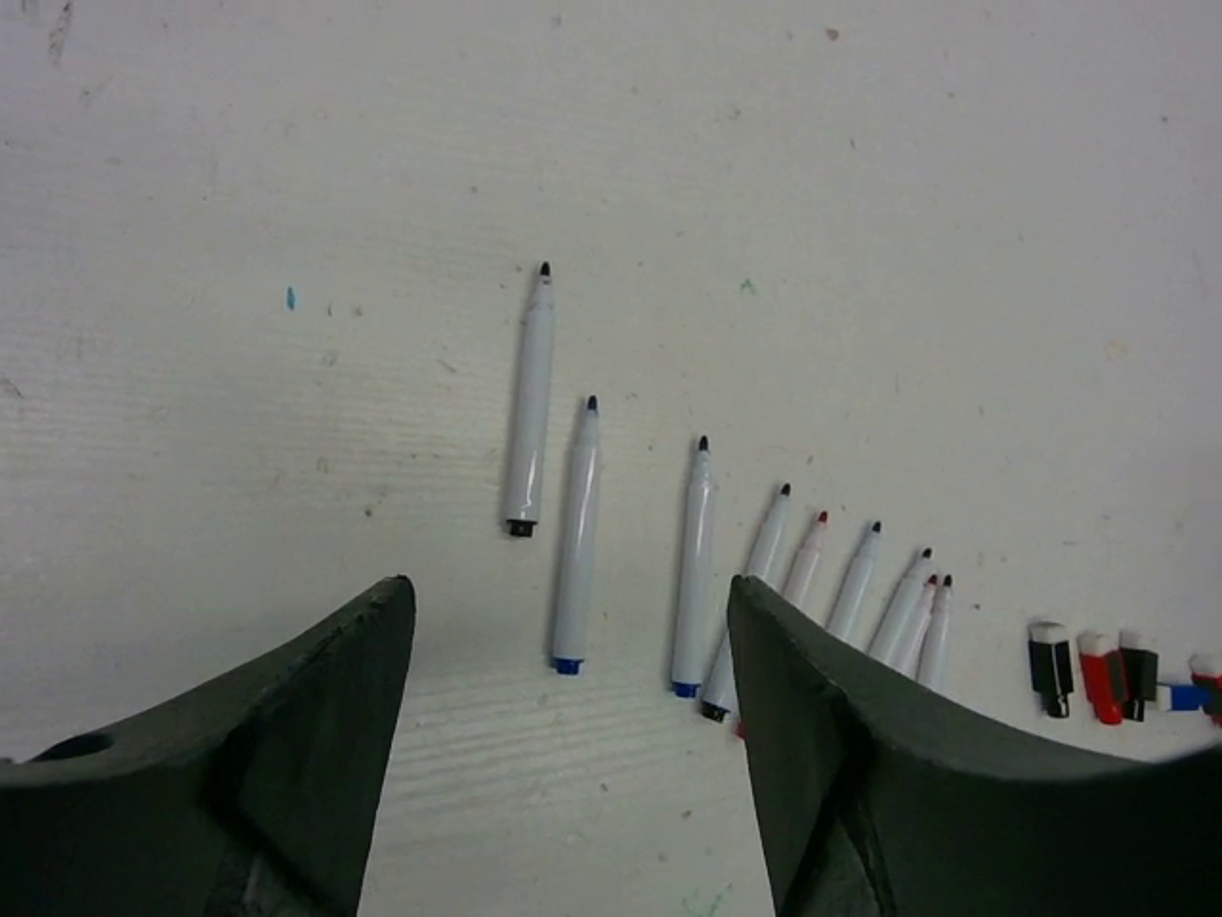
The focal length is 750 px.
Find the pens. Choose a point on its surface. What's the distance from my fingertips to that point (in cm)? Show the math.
Where the fingertips would meet: pixel (581, 587), depth ≈ 14.8 cm
Pens: pixel (568, 597), depth ≈ 23.6 cm
Forward = object depth − fingertip depth = 23.6 − 14.8 = 8.8 cm
Right of the fingertips ≈ -0.9 cm
Down from the fingertips ≈ 1.7 cm
Total distance = √(forward² + right² + down²) = √(8.8² + (-0.9)² + 1.7²) = 9.0 cm
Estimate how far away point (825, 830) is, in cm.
8.5
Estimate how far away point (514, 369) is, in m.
0.237
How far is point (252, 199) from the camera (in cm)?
20.8
